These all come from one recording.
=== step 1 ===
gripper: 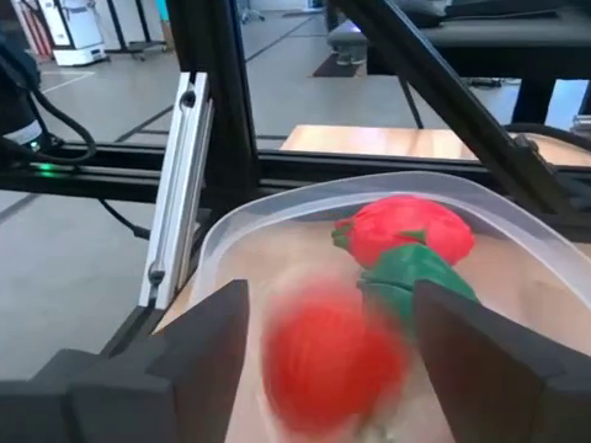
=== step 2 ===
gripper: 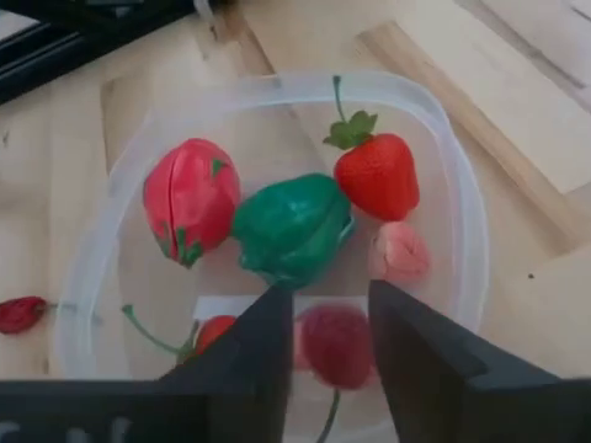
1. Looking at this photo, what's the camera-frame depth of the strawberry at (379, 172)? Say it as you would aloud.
Eighteen centimetres
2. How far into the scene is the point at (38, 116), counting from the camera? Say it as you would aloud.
Thirty-four centimetres
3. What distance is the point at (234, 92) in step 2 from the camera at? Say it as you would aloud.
Twenty-nine centimetres
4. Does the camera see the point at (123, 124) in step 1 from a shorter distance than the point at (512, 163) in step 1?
No
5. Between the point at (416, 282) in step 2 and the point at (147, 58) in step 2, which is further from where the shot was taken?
The point at (147, 58) in step 2
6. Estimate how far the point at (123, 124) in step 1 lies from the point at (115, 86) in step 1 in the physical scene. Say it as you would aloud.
One hundred eight centimetres
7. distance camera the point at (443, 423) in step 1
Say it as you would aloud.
Seventeen centimetres
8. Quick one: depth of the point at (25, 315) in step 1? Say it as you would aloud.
One hundred twenty-seven centimetres
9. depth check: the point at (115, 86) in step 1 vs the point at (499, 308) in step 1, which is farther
The point at (115, 86) in step 1
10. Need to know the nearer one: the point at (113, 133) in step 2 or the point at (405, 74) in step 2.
The point at (405, 74) in step 2
